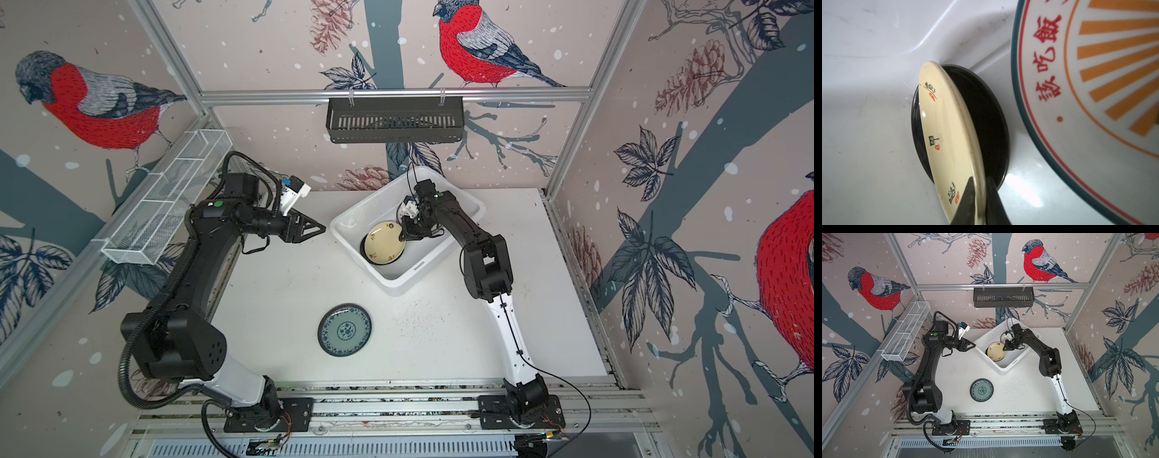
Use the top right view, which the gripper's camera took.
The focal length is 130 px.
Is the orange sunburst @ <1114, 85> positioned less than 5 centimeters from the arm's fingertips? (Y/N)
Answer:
N
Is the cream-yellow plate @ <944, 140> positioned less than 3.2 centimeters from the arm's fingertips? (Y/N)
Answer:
N
